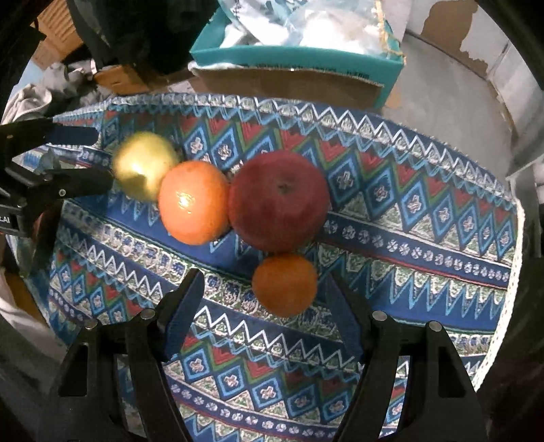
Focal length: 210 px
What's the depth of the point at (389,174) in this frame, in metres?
0.156

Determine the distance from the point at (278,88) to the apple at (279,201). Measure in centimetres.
30.2

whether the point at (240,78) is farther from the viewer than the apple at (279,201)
yes

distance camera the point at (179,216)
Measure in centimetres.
13.3

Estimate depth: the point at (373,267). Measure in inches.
6.2

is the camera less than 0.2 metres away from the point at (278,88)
no

